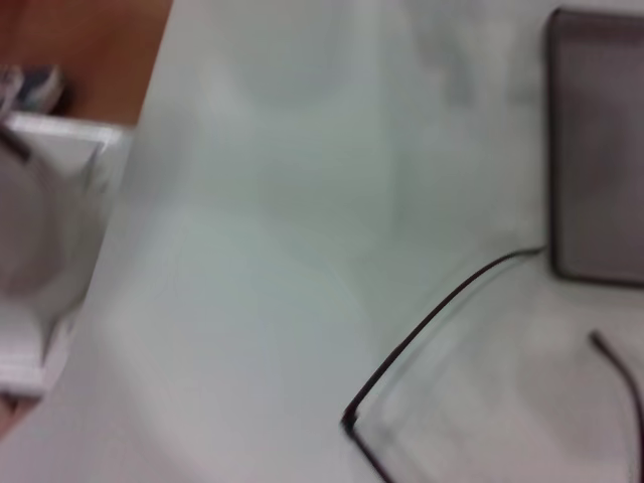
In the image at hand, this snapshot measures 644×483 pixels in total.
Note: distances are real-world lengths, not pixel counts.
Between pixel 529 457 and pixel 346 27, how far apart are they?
0.26 meters

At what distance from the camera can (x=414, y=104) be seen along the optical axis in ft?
1.18

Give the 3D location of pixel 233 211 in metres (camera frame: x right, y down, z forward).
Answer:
(-0.053, -0.018, 0.338)

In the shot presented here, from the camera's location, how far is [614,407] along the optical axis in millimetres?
324

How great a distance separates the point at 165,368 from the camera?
0.32m

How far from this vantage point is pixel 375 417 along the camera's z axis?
0.32m

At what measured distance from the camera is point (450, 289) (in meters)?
0.34

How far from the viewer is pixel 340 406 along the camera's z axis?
1.041 ft

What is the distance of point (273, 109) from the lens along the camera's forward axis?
13.97 inches

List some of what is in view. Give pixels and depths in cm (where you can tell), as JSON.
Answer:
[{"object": "glasses", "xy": [406, 342]}, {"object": "case", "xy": [594, 151], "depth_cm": 35.8}]

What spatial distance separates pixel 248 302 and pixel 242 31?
164 millimetres

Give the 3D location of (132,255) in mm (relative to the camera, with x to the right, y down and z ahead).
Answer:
(-106, 6, 330)

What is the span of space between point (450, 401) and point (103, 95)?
643 millimetres

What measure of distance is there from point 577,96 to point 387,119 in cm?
11.5

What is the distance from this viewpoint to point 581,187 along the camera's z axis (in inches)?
13.87
